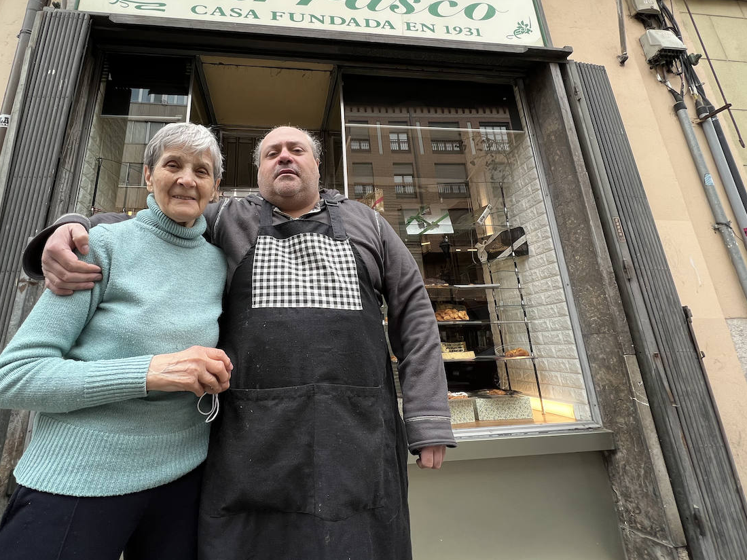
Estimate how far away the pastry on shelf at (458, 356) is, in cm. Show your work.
Edge pixels: (441, 356), (475, 355)
True size ~ 28.5 cm
Size in the image = sqrt((475 - 441)**2 + (356 - 355)**2) = 34 px
Focal length ~ 390 px
Depth = focal length * true size / size in the image = 390 * 28.5 / 34 = 326.9 cm
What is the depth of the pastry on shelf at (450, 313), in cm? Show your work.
Edge pixels: (435, 313), (467, 313)
True size ~ 28.5 cm
Size in the image = 467 - 435 = 32 px
Depth = focal length * true size / size in the image = 390 * 28.5 / 32 = 347.3 cm
